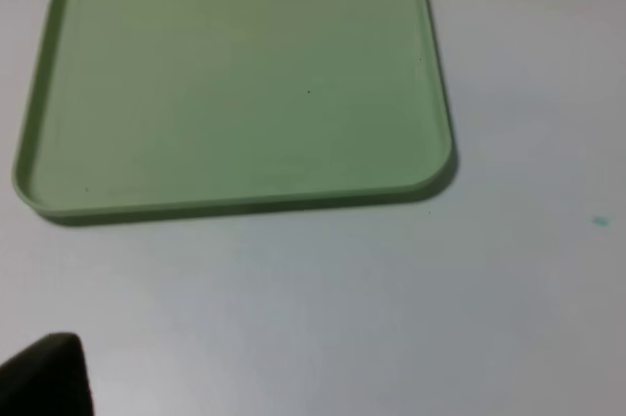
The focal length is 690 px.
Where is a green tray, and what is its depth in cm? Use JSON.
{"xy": [224, 68], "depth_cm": 47.9}
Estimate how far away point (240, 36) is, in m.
0.493
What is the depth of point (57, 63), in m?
0.486
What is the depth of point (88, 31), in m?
0.501
